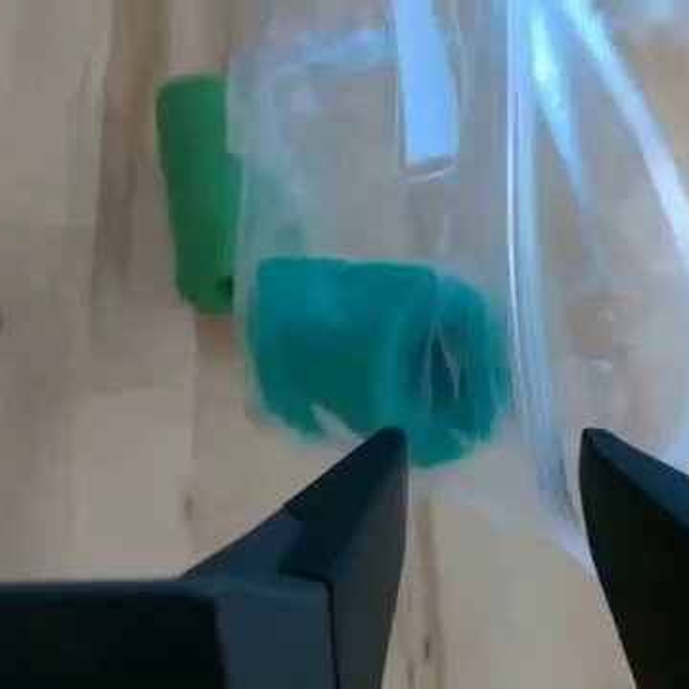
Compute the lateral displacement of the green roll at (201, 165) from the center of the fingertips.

112 millimeters to the left.

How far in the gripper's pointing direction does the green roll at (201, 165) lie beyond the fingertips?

176 millimeters.

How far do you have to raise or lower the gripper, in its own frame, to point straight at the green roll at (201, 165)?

36 millimeters up.

